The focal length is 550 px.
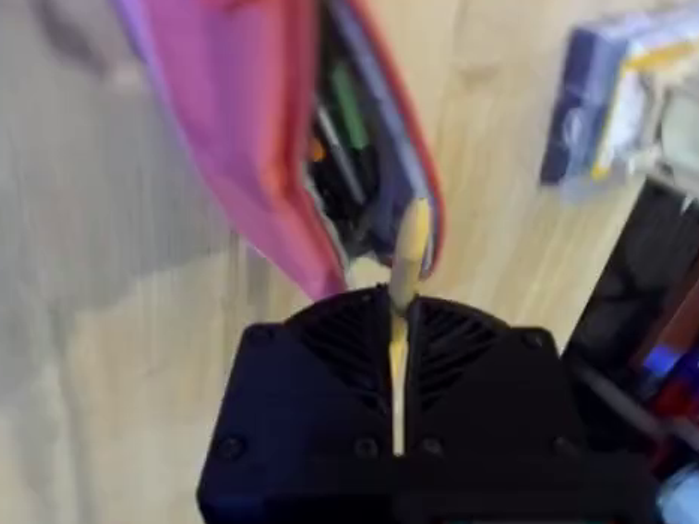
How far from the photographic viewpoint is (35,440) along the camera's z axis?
327 mm

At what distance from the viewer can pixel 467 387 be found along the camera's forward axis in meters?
0.142

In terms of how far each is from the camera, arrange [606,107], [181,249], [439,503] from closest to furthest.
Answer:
[439,503] → [181,249] → [606,107]

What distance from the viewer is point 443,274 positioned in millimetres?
449

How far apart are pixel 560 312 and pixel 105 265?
49.4 centimetres

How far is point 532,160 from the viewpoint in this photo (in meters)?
0.428

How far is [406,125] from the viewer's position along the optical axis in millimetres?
214

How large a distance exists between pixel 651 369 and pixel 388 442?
135.3cm

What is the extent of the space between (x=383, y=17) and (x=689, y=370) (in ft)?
6.135

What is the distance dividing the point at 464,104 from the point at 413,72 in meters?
0.052

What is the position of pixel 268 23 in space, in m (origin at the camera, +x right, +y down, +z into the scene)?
(-0.025, -0.075, 0.172)

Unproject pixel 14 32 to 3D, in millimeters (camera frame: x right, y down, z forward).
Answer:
(-125, -86, 214)

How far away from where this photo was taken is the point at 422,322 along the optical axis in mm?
169

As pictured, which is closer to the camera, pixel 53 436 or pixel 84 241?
pixel 84 241

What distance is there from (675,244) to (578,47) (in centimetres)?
297.6

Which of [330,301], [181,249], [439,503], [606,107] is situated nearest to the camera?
[439,503]

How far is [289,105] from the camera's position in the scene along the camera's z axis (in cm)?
19.2

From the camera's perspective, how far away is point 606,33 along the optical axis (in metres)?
0.355

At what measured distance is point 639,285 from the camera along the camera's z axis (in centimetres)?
283.5

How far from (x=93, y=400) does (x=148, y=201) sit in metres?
0.132

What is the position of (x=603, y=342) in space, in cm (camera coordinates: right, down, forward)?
(143.1, 45.2, 298.3)

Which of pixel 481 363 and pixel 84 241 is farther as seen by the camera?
pixel 84 241

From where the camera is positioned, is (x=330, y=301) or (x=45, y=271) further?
(x=45, y=271)
